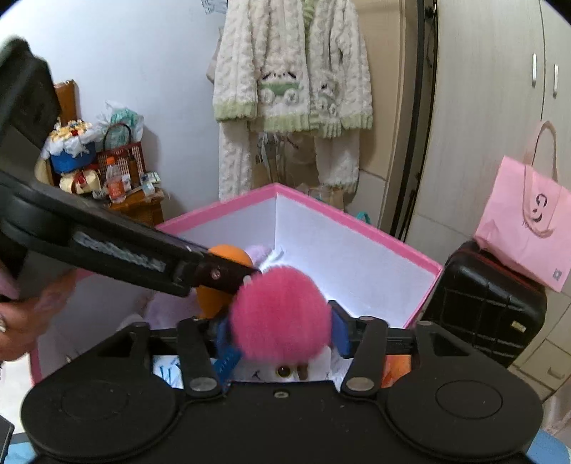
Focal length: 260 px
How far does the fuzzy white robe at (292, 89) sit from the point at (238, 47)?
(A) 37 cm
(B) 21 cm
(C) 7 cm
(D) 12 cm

(B)

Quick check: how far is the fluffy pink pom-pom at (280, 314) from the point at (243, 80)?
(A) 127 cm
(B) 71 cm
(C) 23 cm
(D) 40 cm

(B)

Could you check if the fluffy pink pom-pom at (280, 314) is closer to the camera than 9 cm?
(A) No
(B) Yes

(A)

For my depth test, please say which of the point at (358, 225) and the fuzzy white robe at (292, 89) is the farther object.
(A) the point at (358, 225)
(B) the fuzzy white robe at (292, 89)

(B)

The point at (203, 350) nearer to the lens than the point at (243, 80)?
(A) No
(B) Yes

(B)

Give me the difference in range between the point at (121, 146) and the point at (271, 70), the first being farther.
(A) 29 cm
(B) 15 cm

(A)

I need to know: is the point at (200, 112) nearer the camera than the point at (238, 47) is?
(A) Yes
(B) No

(B)

